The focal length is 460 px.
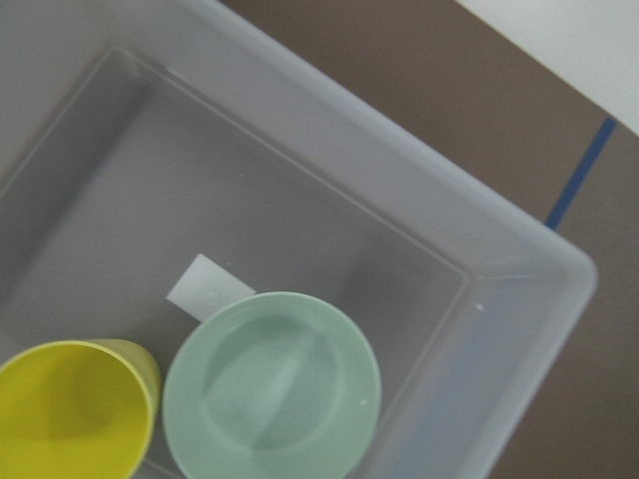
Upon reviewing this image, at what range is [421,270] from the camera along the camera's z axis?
320mm

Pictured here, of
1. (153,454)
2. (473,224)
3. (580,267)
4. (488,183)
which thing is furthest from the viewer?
(488,183)

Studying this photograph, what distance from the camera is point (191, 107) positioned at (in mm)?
301

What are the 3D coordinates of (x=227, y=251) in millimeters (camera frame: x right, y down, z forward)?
(-60, 6, 300)

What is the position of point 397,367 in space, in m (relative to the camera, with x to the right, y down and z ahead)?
(0.053, 0.085, 0.315)

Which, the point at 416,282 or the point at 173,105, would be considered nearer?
the point at 173,105

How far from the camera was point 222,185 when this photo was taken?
11.88 inches

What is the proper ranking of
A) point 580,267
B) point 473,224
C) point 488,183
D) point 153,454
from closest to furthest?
point 580,267 → point 473,224 → point 153,454 → point 488,183

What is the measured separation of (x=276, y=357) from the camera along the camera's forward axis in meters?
0.302

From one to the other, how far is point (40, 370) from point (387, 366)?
0.677ft

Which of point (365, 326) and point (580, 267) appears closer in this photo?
point (580, 267)

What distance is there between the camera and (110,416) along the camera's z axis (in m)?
0.274

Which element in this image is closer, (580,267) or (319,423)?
(580,267)

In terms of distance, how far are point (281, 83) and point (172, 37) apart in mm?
72

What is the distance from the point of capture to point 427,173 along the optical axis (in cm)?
23.6

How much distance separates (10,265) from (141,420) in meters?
0.122

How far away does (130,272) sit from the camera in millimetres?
290

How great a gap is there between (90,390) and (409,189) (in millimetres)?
222

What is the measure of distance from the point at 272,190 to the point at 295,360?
0.371ft

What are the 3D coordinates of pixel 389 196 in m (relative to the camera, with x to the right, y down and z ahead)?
(0.045, -0.030, 0.299)

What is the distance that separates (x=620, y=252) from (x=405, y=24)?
23.1 centimetres

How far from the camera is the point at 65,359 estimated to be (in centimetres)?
26.2

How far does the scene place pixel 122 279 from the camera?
0.289 m
